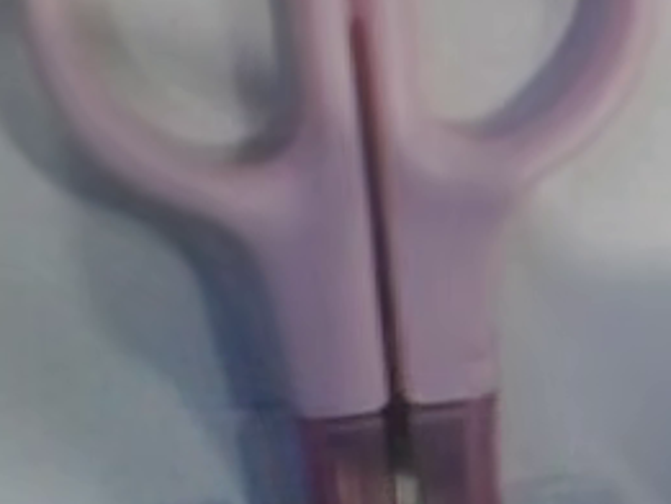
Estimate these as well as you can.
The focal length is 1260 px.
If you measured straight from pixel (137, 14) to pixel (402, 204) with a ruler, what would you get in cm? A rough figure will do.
Approx. 3 cm.
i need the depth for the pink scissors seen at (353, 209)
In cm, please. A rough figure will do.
Approx. 11 cm.
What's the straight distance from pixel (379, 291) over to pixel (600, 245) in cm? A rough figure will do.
Approx. 2 cm.
